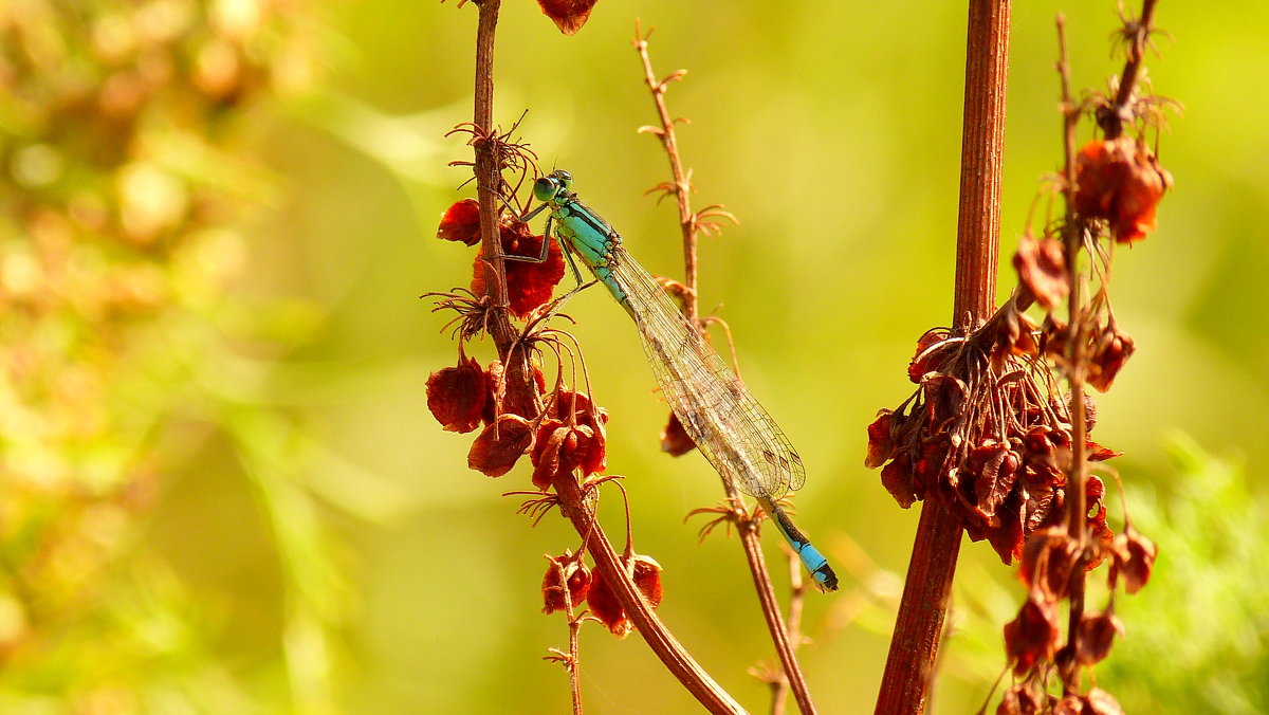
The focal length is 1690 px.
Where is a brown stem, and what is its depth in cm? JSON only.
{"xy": [1072, 355], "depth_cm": 9.9}
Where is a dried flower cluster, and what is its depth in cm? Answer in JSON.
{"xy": [538, 417], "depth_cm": 11.4}
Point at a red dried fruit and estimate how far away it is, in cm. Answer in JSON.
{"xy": [1119, 185], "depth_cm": 10.2}
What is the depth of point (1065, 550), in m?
0.102
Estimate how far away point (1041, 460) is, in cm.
11.3
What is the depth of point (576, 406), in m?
0.117
